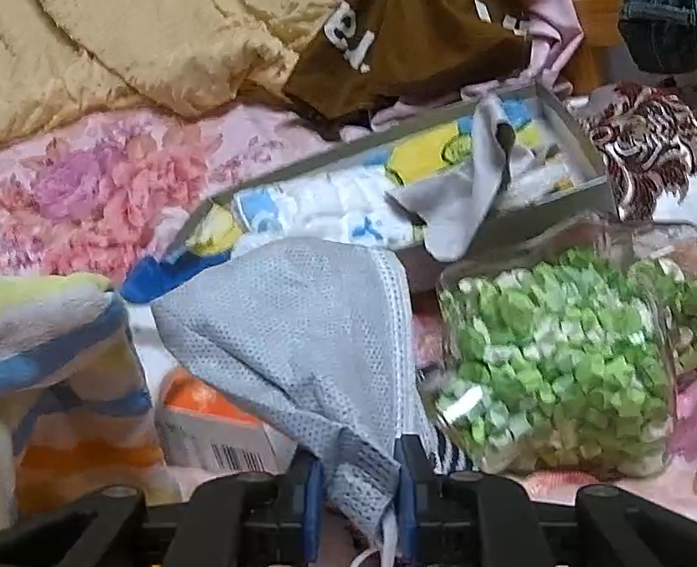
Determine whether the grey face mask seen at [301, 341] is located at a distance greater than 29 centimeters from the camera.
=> no
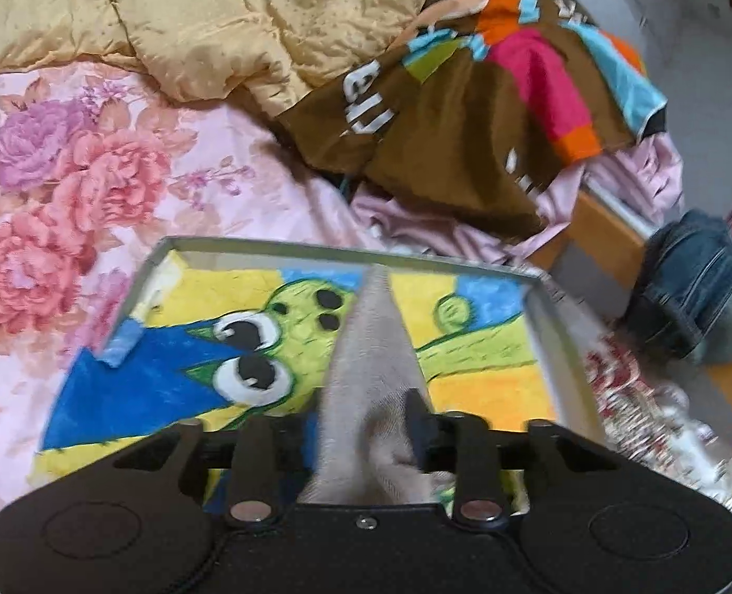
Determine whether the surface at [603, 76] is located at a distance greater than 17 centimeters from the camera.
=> yes
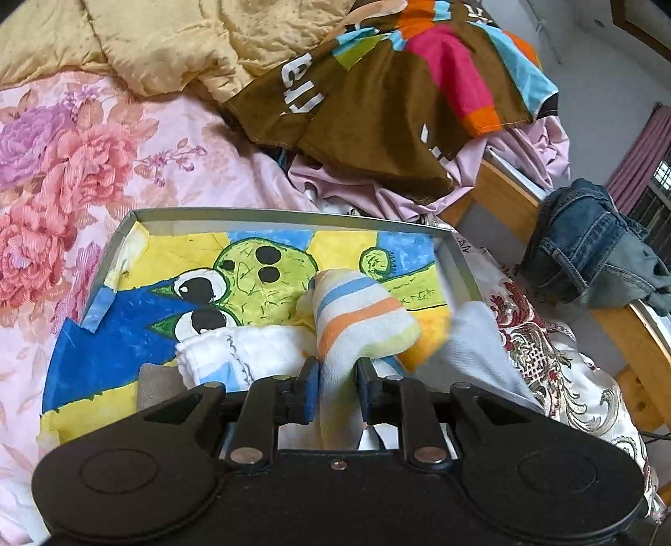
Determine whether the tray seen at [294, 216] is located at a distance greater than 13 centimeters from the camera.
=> yes
